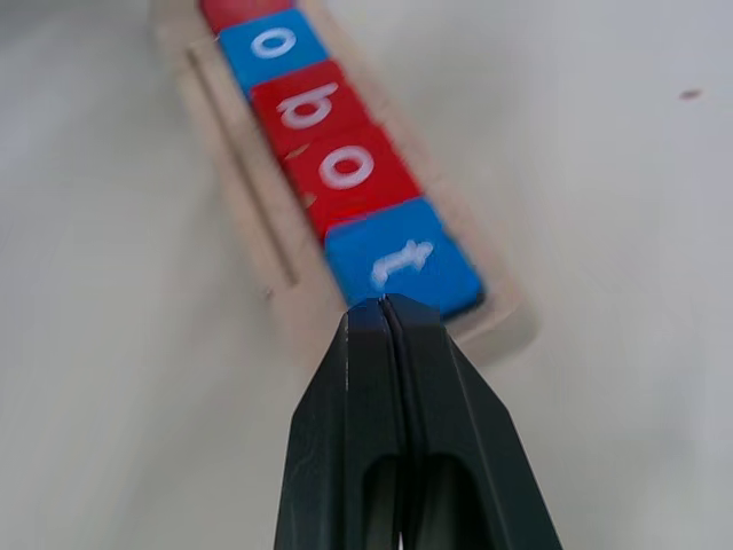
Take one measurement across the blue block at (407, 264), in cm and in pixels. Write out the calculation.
True size ≈ 2.9 cm
Opposite edges: (345, 294), (453, 243)
Apparent size = √((453 - 345)² + (294 - 243)²) = 119 px
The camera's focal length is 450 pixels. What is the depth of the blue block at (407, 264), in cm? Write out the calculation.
Distance from the camera = focal length × true size / apparent size = 450 × 2.9 / 119 = 11.0 cm
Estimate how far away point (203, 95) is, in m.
0.140
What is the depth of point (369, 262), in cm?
10.8
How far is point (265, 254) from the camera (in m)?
0.114
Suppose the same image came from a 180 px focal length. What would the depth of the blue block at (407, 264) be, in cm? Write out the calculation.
Distance from the camera = focal length × true size / apparent size = 180 × 2.9 / 119 = 4.4 cm
